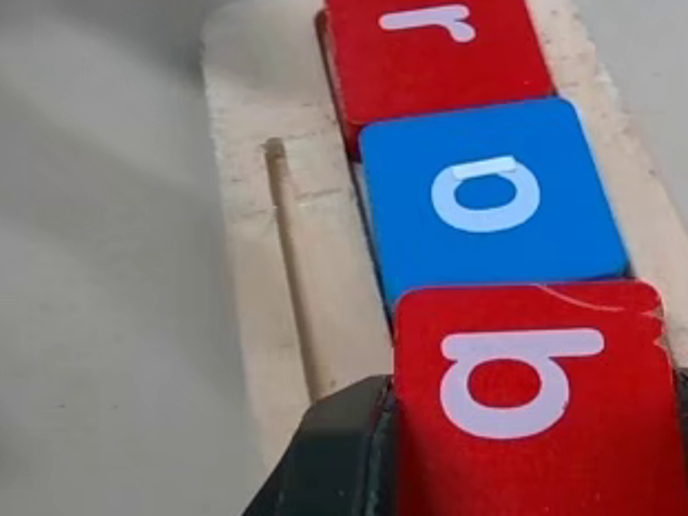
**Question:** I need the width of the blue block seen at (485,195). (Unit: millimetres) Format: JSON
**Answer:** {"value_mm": 29}

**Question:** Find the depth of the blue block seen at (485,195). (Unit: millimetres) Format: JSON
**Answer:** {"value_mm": 110}

